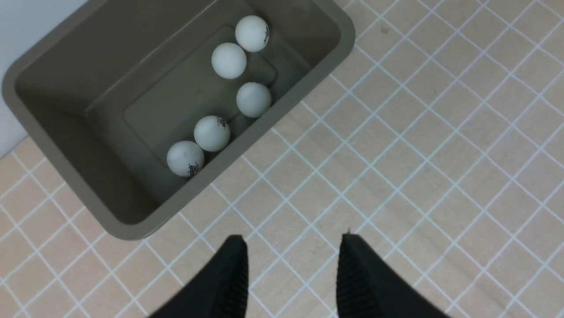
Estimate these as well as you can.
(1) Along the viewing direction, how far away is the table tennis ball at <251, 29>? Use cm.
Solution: ~45.1cm
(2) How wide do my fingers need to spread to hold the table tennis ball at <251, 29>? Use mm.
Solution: ~40mm
